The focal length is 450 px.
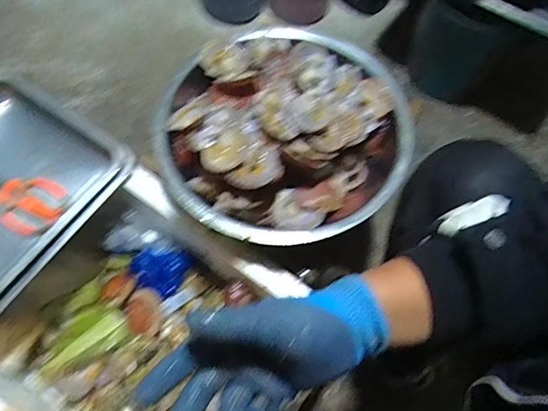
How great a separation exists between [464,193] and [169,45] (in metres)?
1.062

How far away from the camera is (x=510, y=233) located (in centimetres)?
34.8

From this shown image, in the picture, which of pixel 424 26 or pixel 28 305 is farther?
pixel 424 26

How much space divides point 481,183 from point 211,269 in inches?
19.15

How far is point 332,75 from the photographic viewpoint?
745 mm

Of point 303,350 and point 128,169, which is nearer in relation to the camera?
point 303,350

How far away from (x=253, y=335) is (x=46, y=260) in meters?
0.485

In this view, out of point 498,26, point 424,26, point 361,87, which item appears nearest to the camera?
point 361,87

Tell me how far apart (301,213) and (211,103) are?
0.717 ft

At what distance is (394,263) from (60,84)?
3.669 feet

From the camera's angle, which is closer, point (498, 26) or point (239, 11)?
point (498, 26)

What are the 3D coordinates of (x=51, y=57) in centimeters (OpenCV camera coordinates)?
(-58.5, -38.9, 119.3)

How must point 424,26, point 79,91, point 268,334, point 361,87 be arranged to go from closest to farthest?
1. point 268,334
2. point 361,87
3. point 424,26
4. point 79,91

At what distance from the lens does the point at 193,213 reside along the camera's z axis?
24.44 inches

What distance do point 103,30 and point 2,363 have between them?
35.00 inches

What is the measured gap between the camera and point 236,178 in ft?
2.040

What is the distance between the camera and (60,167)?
0.737 m

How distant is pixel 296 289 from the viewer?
2.191 ft

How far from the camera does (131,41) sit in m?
1.255

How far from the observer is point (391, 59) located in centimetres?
126.3

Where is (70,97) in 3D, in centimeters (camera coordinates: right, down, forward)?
(-53.9, -28.7, 120.0)

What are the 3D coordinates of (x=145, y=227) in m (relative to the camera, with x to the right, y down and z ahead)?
(-0.225, 0.038, 0.797)

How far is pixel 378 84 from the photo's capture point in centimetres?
71.5
